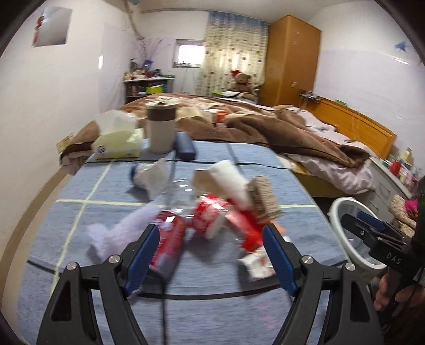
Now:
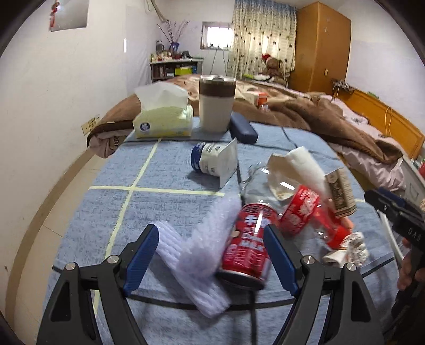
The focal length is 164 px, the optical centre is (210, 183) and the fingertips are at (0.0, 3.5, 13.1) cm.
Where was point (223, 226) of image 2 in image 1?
[135, 229]
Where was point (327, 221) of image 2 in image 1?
[244, 226]
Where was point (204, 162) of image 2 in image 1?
[137, 179]
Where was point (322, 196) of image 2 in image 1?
[241, 204]
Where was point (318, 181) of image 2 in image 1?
[238, 190]
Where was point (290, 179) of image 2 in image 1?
[212, 190]
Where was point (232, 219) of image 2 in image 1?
[146, 224]
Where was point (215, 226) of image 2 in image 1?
[126, 229]
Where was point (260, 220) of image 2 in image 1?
[165, 224]
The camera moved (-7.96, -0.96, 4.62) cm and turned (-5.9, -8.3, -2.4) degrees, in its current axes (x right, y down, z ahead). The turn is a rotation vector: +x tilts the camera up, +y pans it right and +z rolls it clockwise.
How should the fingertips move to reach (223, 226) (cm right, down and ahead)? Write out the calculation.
Match in image 1: (135, 229)
Lens distortion: too large to triangulate
Estimated depth ~ 14.7 cm
Right of the camera = (x - centre x) * depth / focal length = (223 - 210) * 14.7 / 164 = 1.2 cm
Down from the camera = (y - centre y) * depth / focal length = (226 - 183) * 14.7 / 164 = 3.9 cm
Offset = (right, down, depth) - fingertips = (1.2, 3.9, 14.7) - (0.0, 3.5, 13.1) = (1.2, 0.4, 1.6) cm
Would closing now pinch that exact spot? maybe
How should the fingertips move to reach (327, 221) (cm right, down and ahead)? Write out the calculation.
Match in image 1: (244, 226)
Lens distortion: too large to triangulate
Estimated depth ~ 18.6 cm
Right of the camera ~ 16.8 cm
Down from the camera ~ 5.5 cm
Offset = (right, down, depth) - fingertips = (16.8, 5.5, 18.6) - (0.0, 3.5, 13.1) = (16.8, 2.0, 5.5) cm
Would closing now pinch that exact spot? no
